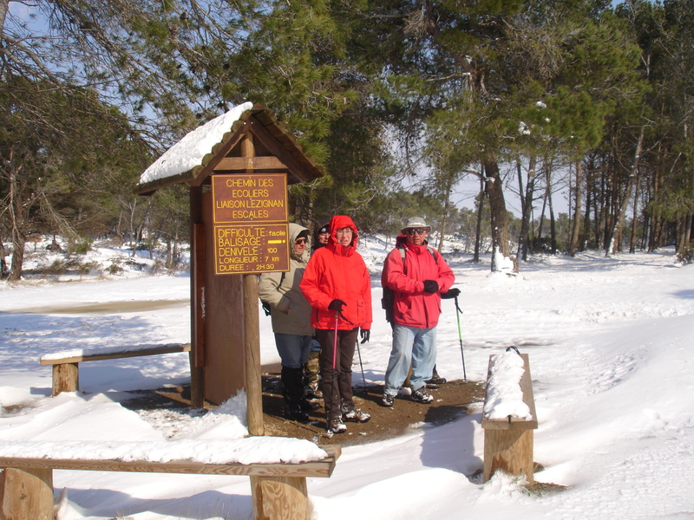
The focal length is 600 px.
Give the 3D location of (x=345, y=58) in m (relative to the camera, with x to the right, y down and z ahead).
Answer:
(-0.03, -5.15, 15.34)

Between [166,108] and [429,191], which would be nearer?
[166,108]

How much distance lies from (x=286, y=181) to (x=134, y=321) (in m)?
9.23

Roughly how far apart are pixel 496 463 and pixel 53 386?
4.75 m

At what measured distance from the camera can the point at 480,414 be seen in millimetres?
5105

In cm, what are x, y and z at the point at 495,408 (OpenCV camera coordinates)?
(88, 88, 354)

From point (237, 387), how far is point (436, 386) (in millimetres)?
2285

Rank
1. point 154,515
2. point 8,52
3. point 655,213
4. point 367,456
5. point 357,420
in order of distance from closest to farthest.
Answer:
point 154,515 → point 367,456 → point 357,420 → point 8,52 → point 655,213

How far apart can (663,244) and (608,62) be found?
33.2m

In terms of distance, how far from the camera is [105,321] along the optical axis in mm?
12852

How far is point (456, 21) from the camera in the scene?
54.9ft

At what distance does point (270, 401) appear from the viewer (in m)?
6.02

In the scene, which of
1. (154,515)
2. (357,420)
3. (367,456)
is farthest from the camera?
(357,420)

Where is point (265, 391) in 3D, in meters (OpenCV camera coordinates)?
(-0.88, 1.41, 6.45)

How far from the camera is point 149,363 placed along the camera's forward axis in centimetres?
851

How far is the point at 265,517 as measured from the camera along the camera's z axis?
2984mm

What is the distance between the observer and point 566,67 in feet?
53.2

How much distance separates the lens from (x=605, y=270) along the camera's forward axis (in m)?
19.2

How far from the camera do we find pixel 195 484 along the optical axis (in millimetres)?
3900

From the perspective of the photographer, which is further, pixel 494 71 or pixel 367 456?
pixel 494 71

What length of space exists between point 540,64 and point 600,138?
2.50 meters

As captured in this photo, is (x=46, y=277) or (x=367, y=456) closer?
(x=367, y=456)

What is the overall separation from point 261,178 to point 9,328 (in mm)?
9678
